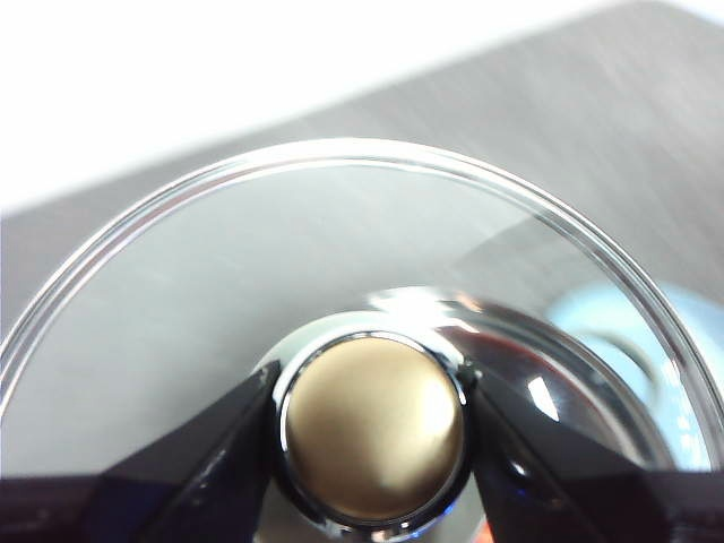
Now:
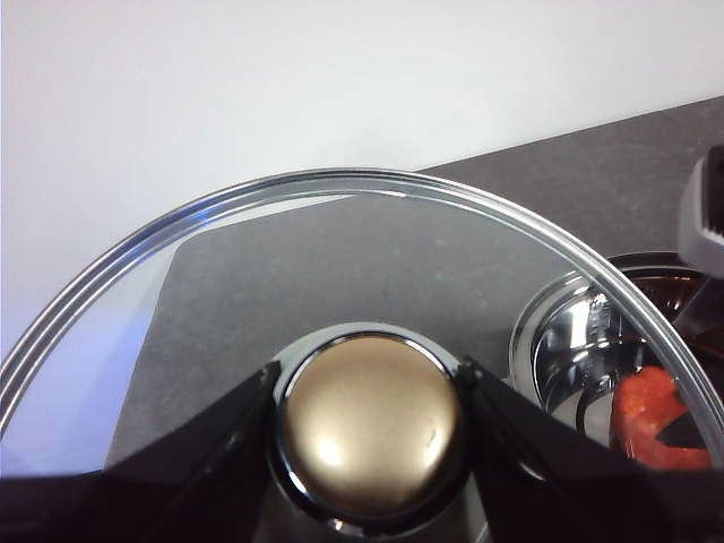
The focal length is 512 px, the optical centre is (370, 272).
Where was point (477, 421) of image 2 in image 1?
on the gripper
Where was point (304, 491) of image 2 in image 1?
moved
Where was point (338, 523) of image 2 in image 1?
moved
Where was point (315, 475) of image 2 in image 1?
moved
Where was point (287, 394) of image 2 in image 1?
moved
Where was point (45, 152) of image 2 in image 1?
out of view
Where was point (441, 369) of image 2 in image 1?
moved
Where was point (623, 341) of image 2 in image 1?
hidden
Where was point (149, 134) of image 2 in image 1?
out of view
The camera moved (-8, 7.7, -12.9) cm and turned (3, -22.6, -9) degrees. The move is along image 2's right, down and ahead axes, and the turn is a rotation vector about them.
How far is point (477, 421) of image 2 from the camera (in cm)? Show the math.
Same point in image 1: it moves with the camera, so can't triangulate
Estimated depth ≈ 11.6 cm
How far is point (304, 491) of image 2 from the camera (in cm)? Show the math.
Same point in image 1: it moved, so can't triangulate
Estimated depth ≈ 10.1 cm
